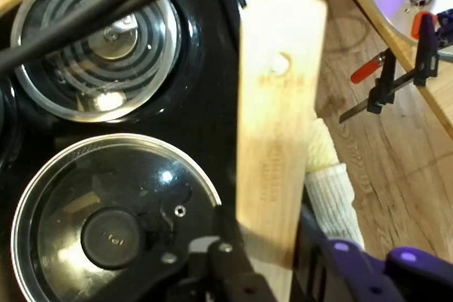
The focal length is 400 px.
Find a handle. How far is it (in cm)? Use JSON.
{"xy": [276, 156], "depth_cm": 14.0}
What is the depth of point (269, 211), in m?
0.149
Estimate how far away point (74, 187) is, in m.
0.409
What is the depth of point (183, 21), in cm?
43.1
